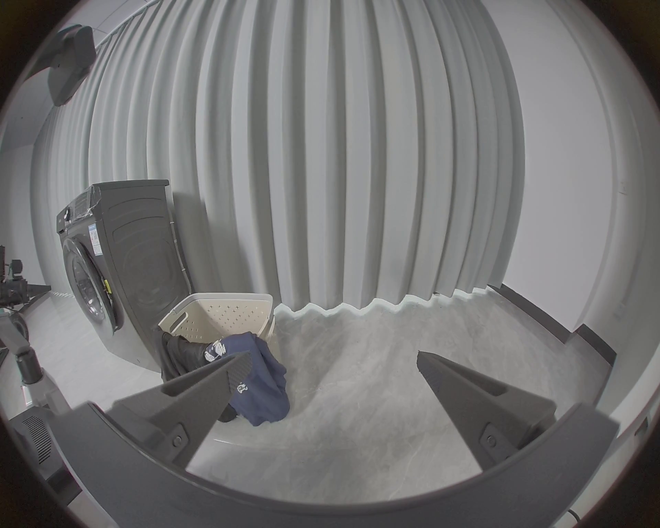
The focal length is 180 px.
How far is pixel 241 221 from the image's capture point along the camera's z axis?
89.1 cm

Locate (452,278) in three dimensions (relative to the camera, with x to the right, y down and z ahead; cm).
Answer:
(82.3, 9.9, 105.9)

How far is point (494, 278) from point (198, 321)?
194.3 cm

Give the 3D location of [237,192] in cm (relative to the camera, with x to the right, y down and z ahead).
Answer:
(-48.7, -37.4, 83.6)

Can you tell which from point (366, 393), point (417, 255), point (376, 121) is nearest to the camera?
point (366, 393)

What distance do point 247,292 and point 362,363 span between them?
780 mm

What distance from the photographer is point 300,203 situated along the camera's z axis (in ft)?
2.847

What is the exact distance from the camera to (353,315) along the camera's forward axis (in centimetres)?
105.2

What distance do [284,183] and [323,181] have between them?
7.24 inches

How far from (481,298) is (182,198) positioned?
2.086m

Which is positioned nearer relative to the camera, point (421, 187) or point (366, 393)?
point (366, 393)

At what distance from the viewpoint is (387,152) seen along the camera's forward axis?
81.9cm

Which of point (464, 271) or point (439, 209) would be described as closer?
point (439, 209)

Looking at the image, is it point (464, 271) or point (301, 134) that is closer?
point (301, 134)

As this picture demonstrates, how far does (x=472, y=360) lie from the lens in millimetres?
644

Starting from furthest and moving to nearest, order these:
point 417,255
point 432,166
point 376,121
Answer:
point 417,255, point 432,166, point 376,121

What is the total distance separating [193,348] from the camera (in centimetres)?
39.0

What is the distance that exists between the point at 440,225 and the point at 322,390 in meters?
1.014

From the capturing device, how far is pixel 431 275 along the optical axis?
40.70 inches

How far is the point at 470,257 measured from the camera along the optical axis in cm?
104.0

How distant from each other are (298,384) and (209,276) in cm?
81.3

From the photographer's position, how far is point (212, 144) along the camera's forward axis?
2.273 ft

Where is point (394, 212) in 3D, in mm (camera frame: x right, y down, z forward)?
(346, -275, 917)
